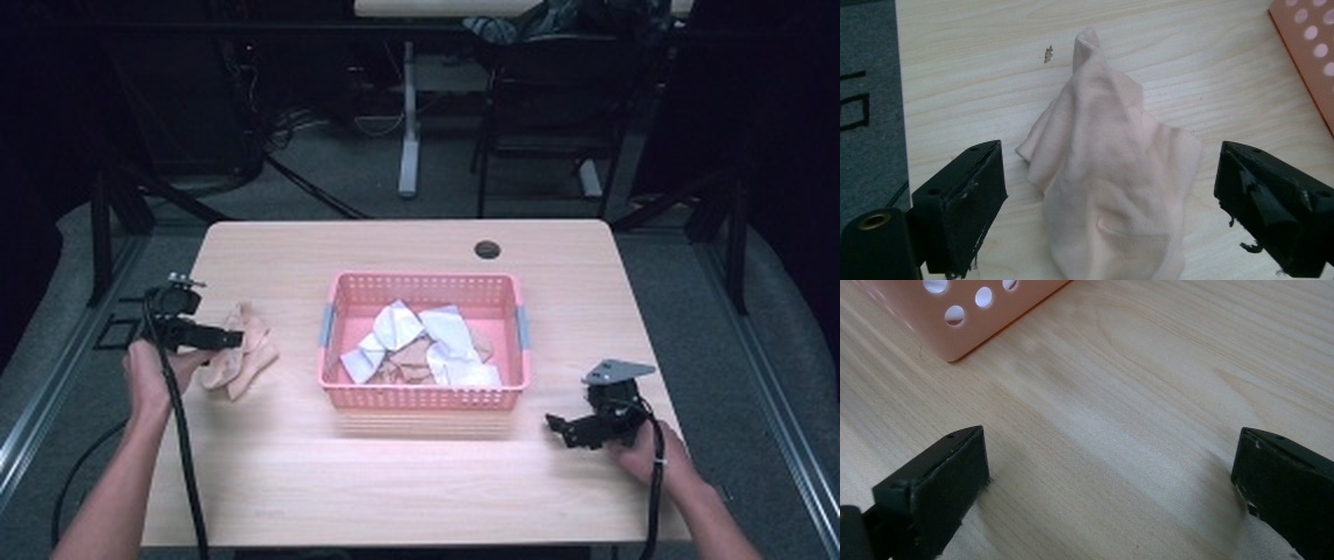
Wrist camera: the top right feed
Question: Which is the more faraway one, the surface at (937, 106) or the peach cloth at (1114, 175)?
Answer: Looks like the surface at (937, 106).

Question: Compute the norm of the vector from the surface at (883, 14) to the peach cloth at (1114, 175). Use inches. No need to be exact.
Answer: Roughly 48 inches.

Question: I'm wondering how far the surface at (1129, 212) is from the surface at (1015, 168). Use inches. No need to be exact.
Answer: Best guess: 3 inches.

Question: Which sits in front relative to the camera, the surface at (1266, 53) or the surface at (885, 51)?
Answer: Should be the surface at (1266, 53).

Question: Depth reading at the surface at (1015, 168)? Use inches. No need to be exact.
Answer: About 7 inches from the camera.

Question: What is the distance between the surface at (1266, 53) and the surface at (937, 106), measured point to point? Use inches. No need to be exact.
Answer: ~10 inches

Question: Please give distance of the surface at (885, 51) from the surface at (1319, 84). Use inches. No need to be exact.
Answer: Best guess: 46 inches.

Question: Which object has the greater depth, the surface at (1129, 212) or the surface at (883, 14)?
Answer: It would be the surface at (883, 14).

